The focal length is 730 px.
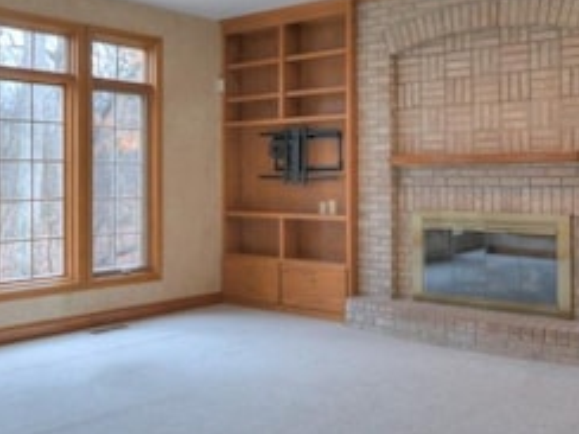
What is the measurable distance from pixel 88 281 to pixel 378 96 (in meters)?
3.08

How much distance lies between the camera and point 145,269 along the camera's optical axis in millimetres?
6975

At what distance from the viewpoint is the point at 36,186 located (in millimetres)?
5990

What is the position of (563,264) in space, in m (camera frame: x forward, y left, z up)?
(5.98, -2.01, -0.34)

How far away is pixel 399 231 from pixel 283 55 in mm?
2061

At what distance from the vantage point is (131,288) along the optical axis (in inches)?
265

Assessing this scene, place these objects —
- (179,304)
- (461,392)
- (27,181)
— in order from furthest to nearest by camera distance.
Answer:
(179,304) → (27,181) → (461,392)

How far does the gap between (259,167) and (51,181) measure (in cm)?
242

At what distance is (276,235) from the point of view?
7729 millimetres

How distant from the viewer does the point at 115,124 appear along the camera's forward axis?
6.66 metres

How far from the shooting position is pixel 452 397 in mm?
4689

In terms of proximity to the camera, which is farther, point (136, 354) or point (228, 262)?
point (228, 262)

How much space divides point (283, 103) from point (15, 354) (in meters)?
3.55

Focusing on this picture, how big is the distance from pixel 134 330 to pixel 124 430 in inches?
97.1

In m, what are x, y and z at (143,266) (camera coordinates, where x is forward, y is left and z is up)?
(6.98, 1.43, -0.48)

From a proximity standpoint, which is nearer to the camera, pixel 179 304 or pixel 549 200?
pixel 549 200

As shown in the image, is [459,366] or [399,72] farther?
[399,72]

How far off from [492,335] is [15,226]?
3820mm

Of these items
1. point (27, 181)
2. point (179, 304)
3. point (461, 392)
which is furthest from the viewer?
point (179, 304)

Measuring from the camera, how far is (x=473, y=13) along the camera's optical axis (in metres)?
6.20

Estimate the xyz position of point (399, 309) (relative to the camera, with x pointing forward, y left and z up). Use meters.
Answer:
(6.35, -0.86, -0.75)

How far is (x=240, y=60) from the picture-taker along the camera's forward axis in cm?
779

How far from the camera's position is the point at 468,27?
6.25m
